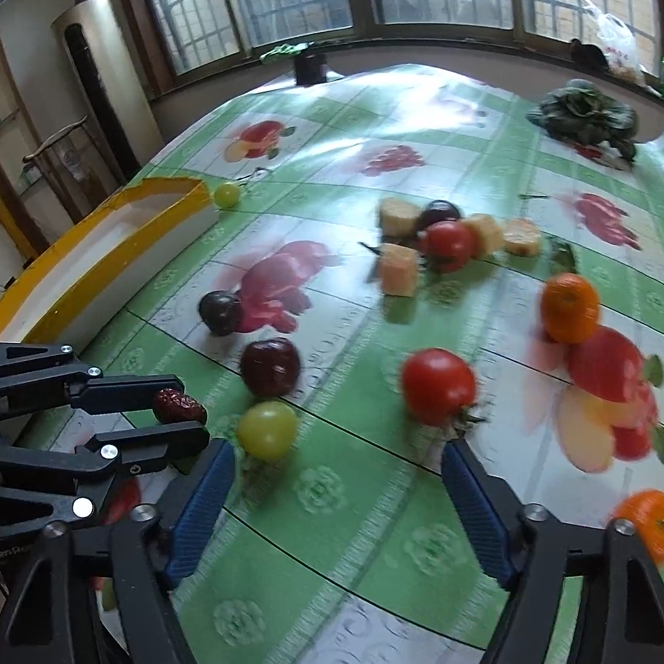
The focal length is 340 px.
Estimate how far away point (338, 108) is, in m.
0.370
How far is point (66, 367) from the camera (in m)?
0.128
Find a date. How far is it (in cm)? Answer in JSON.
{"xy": [178, 406], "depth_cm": 14.4}
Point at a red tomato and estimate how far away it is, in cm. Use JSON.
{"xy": [440, 387], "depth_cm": 12.3}
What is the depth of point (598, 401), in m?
0.127
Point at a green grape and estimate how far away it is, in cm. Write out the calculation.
Position in the image: (267, 429)
Endpoints: (253, 459), (281, 402)
Size in pixels = √((281 − 253)² + (459 − 402)²) = 64 px
Actual size ≈ 2.7 cm
Depth = focal length × actual size ÷ size in pixels = 340 × 2.7 ÷ 64 = 14.3 cm
